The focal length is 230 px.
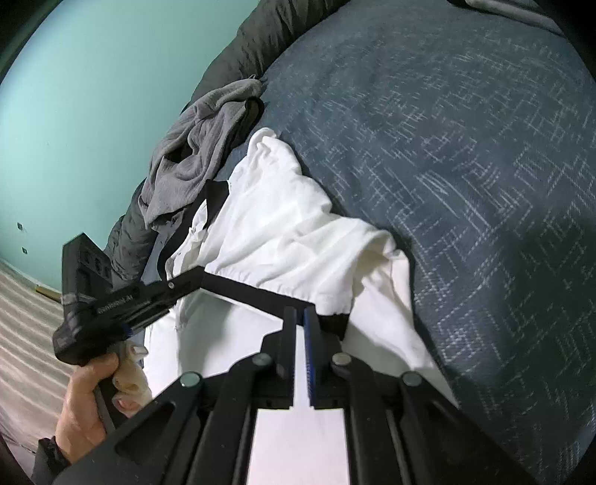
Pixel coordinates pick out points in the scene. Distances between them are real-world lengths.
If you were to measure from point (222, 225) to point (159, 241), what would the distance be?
59.1cm

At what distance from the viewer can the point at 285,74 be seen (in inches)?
14.99

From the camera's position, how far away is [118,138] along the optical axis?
729 millimetres

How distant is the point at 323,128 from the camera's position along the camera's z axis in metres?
0.184

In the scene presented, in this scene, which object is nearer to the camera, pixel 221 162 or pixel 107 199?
pixel 221 162

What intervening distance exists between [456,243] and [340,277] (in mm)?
57

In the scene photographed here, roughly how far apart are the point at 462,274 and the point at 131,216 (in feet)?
3.317

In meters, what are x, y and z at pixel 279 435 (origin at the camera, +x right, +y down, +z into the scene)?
(-0.011, 0.103, 0.103)

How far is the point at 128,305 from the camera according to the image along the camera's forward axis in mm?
137

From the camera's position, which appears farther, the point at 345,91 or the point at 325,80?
the point at 325,80

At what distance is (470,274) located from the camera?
0.242 feet

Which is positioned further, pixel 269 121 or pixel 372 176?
pixel 269 121

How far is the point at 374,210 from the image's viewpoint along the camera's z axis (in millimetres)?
122

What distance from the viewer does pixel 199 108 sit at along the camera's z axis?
1.404 feet

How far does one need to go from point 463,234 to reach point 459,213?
11 mm

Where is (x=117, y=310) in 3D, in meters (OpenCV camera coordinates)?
(-0.136, 0.040, 0.130)

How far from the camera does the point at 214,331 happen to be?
0.658ft

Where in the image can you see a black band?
(260, 294)
